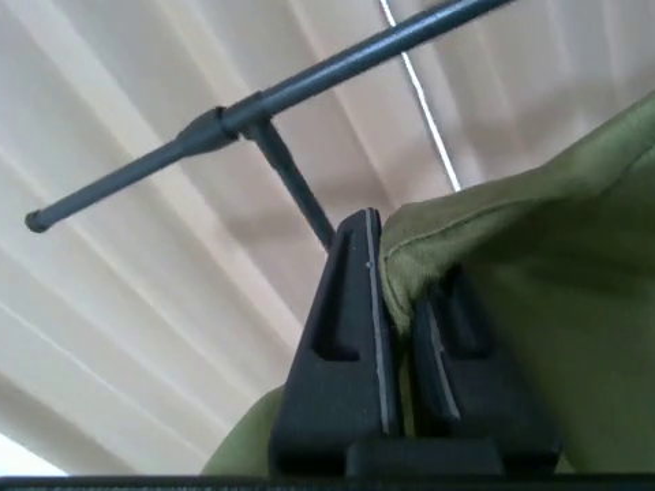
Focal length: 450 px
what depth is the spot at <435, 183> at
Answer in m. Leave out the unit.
0.617

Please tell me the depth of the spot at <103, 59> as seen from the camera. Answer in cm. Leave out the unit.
54.9

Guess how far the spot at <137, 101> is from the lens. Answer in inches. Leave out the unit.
22.7

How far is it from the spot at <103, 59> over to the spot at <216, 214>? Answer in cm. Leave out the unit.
24.3

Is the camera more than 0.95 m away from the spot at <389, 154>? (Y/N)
N

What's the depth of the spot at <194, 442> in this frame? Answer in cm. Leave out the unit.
113.6

